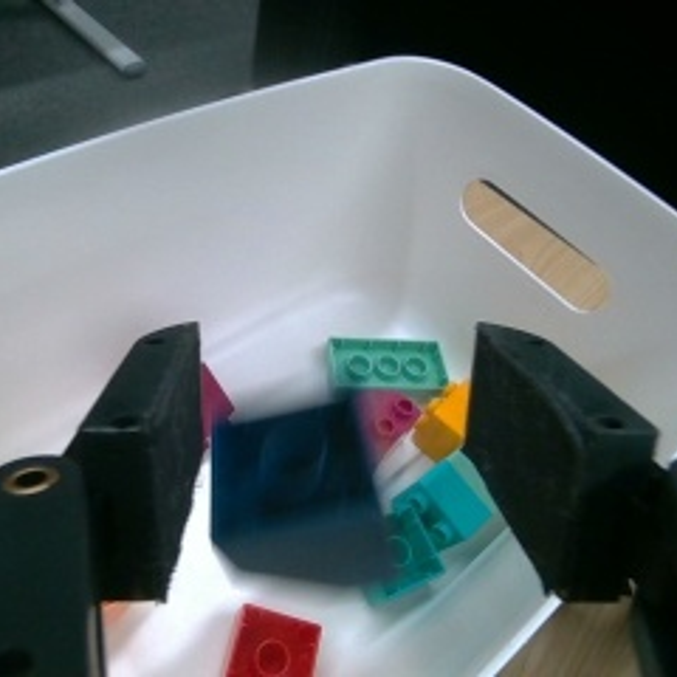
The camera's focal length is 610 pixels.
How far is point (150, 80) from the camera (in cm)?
164.8
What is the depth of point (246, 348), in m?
0.333
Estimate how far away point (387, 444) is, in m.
0.283
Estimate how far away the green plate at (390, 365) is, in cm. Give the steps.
True size: about 6.4 cm
Edges: (327, 362), (443, 368)
Size in pixels = sqrt((443 - 327)^2 + (368 - 362)^2) = 116 px
Depth = focal length * true size / size in pixels = 610 * 6.4 / 116 = 33.7 cm
